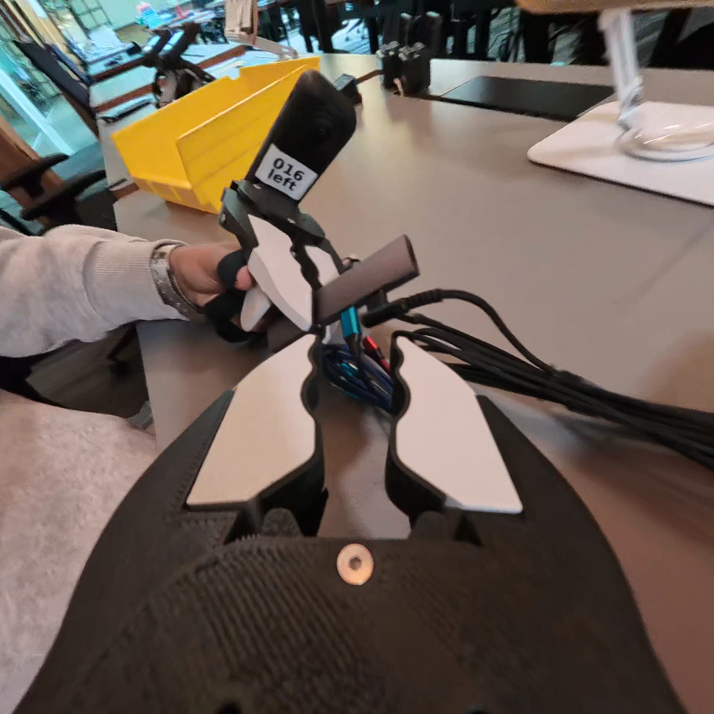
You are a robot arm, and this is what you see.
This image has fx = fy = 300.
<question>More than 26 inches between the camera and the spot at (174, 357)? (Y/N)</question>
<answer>N</answer>
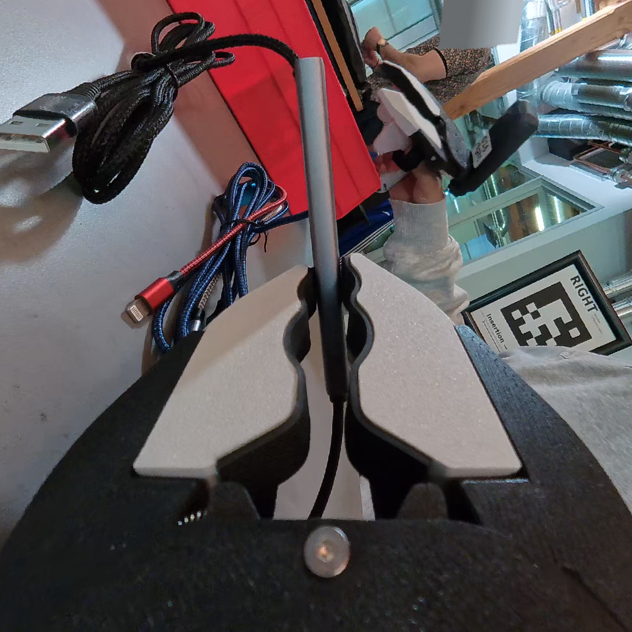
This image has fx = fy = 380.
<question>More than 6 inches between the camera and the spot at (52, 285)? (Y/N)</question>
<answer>N</answer>
